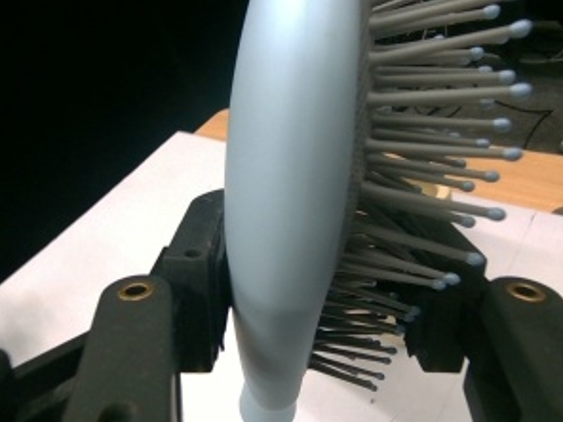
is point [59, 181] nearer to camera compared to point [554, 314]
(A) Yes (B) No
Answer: B
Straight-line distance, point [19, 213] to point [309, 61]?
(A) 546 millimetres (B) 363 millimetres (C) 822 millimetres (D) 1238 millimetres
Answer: D
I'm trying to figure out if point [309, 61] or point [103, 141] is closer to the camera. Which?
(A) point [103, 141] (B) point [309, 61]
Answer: B
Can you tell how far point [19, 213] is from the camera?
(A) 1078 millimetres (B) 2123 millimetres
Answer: A
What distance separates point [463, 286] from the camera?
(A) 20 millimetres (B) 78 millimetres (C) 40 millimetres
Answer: B
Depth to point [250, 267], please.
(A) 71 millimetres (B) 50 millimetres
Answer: A
